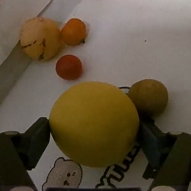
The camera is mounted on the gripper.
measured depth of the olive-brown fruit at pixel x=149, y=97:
6.4 inches
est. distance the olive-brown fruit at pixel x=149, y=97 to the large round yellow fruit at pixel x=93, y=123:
2.2 inches
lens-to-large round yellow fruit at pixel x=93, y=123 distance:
4.8 inches
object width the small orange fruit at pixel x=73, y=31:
1.2 inches
